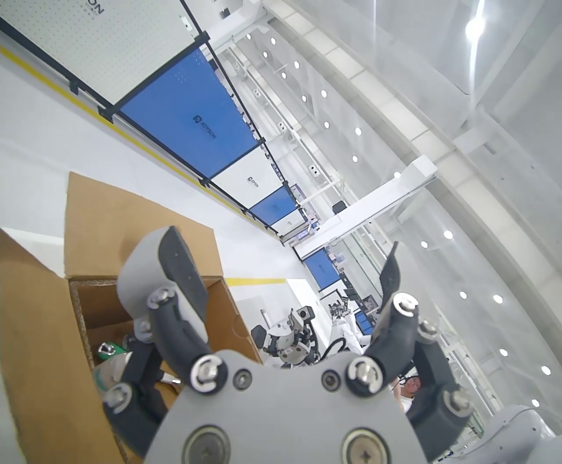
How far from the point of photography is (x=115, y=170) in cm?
155.9

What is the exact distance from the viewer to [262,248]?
4163mm

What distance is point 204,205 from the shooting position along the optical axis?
277.0 cm

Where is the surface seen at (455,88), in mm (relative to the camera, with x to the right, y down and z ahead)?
(3151, -2673, 3638)

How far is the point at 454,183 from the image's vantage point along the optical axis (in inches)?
168.78

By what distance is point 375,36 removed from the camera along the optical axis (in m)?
4.404

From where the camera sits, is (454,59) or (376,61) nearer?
(454,59)

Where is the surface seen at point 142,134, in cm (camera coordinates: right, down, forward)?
(-154.1, -104.2, 216.9)

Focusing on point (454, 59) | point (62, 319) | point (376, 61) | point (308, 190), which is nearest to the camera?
point (62, 319)

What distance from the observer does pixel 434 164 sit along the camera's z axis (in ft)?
14.436

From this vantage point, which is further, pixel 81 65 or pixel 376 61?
pixel 376 61

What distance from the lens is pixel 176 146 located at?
2378 mm

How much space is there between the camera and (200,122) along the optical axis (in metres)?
2.277

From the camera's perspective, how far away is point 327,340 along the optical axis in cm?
165.9

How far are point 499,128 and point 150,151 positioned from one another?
5.466 meters

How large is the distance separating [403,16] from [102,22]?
16.478 ft

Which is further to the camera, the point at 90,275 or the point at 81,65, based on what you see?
the point at 81,65

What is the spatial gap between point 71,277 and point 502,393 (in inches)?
349.91

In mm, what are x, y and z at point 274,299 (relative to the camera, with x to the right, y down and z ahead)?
(-179, 1027, 3172)

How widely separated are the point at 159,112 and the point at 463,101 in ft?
16.443

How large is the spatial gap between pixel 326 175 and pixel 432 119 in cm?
333.5

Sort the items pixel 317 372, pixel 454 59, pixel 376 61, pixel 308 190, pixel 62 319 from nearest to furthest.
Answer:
1. pixel 317 372
2. pixel 62 319
3. pixel 454 59
4. pixel 376 61
5. pixel 308 190

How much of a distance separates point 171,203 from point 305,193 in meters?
5.350
